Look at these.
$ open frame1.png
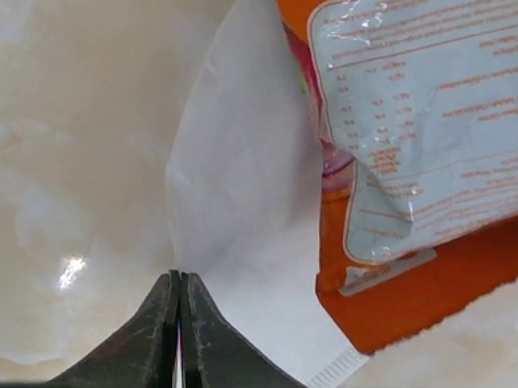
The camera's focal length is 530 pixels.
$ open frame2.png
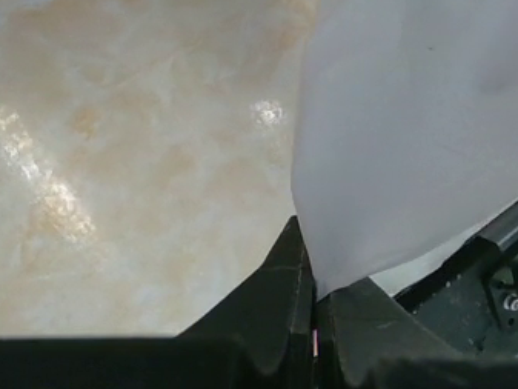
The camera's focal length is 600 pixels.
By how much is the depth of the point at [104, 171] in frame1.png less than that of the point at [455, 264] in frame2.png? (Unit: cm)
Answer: 28.8 cm
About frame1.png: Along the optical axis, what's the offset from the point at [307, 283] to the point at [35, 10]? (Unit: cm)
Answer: -4.8 cm
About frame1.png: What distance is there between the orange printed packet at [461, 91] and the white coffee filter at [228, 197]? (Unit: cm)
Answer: 6.3 cm
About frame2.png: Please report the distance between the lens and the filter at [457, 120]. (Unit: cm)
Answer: 11.3 cm
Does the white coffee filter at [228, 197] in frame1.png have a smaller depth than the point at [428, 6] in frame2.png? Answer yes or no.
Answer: no
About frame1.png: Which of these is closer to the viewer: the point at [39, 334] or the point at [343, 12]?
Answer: the point at [343, 12]
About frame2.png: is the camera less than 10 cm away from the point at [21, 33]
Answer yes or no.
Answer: no
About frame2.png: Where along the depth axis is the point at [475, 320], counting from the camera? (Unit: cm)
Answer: 44.4 cm
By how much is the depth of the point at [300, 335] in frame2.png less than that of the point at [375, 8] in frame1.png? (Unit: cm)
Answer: 2.8 cm
